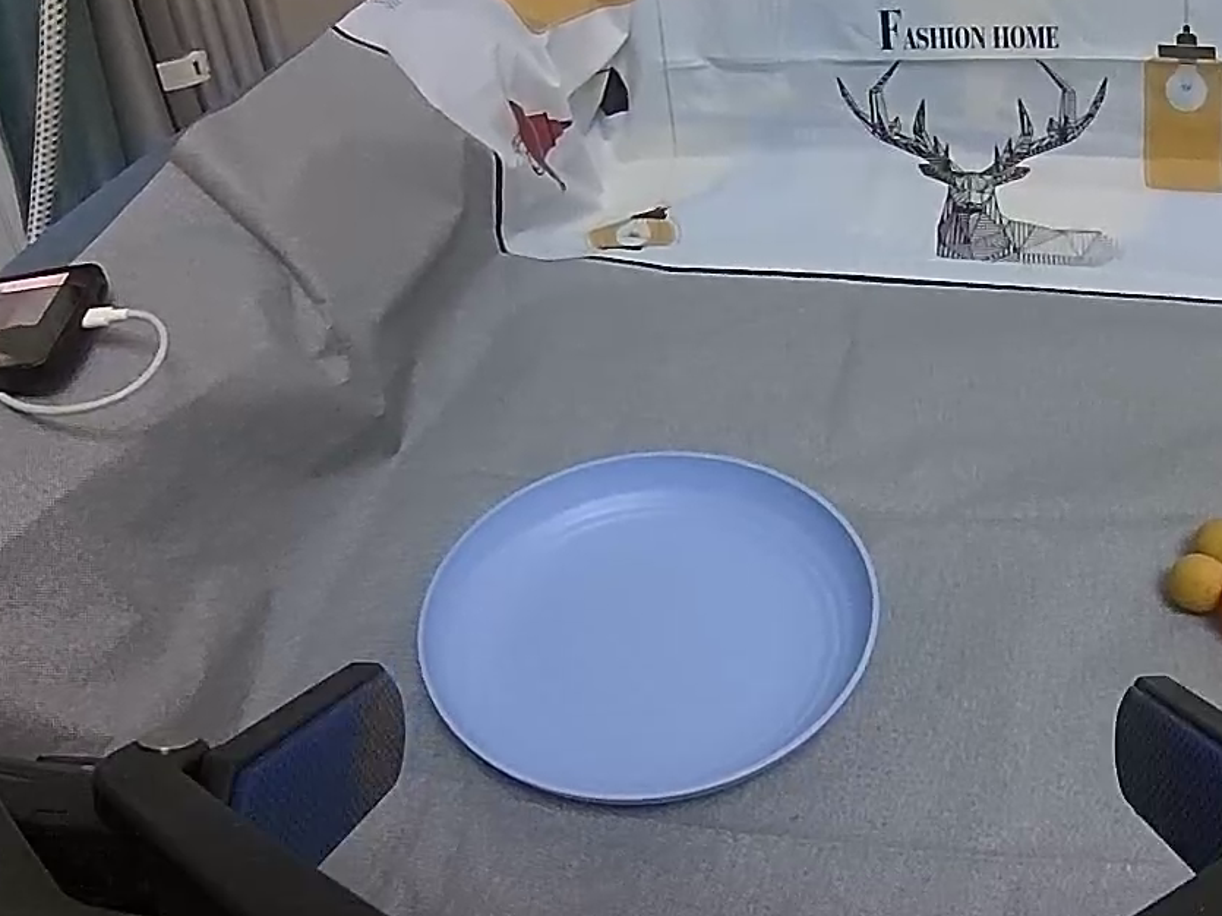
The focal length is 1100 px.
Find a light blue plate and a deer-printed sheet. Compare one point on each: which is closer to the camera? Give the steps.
Light blue plate: pixel (653, 625), depth ~ 47.2 cm
Deer-printed sheet: pixel (1149, 116), depth ~ 71.9 cm
Depths: 47.2 < 71.9
Closer: light blue plate
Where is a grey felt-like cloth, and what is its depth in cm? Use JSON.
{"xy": [1028, 499], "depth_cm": 52.6}
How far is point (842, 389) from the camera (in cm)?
60.6
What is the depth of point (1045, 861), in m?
0.371
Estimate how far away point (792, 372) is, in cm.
61.9
